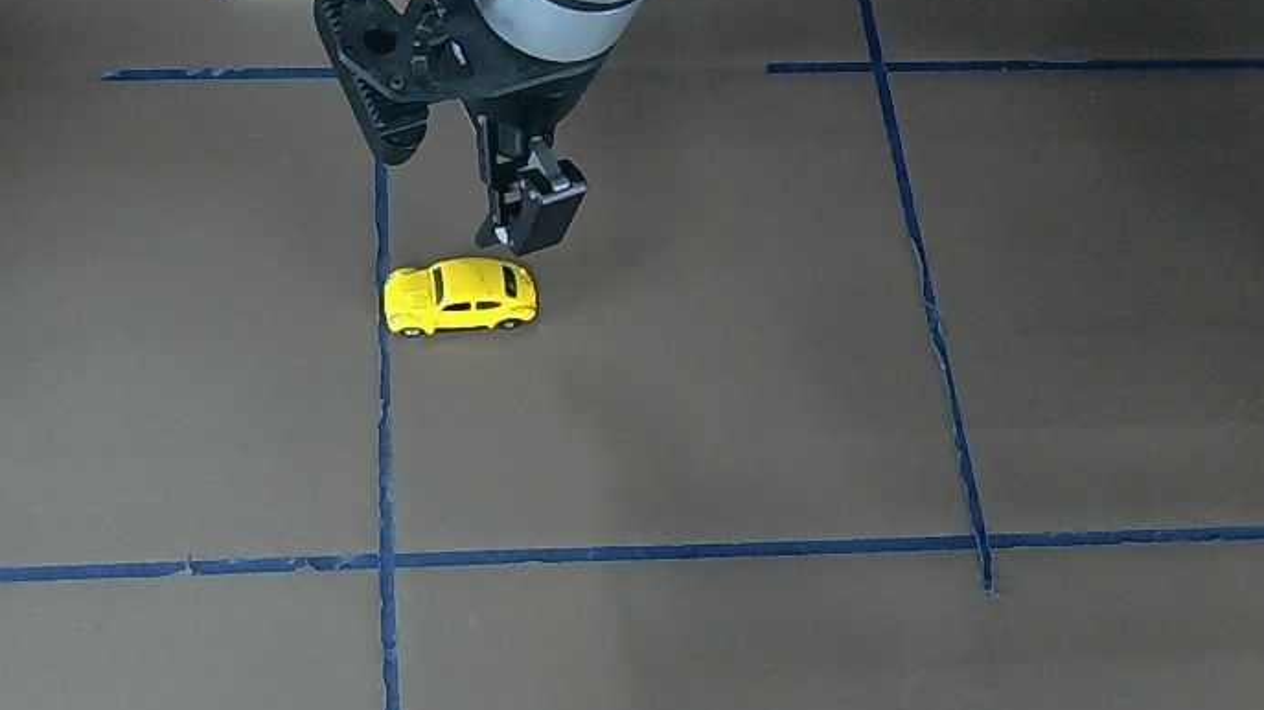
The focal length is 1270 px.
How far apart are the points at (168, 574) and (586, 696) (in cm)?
28.0
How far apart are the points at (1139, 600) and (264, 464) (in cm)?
59.4
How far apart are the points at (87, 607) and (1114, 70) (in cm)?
88.7
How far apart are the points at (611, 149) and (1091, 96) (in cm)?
39.5
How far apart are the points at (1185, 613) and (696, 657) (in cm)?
33.3
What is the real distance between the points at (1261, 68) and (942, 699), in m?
0.616
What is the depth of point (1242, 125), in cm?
101.4
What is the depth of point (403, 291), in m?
0.891
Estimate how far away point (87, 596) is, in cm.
81.6
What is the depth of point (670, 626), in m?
0.822
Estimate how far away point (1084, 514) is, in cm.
87.3
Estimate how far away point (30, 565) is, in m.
0.821
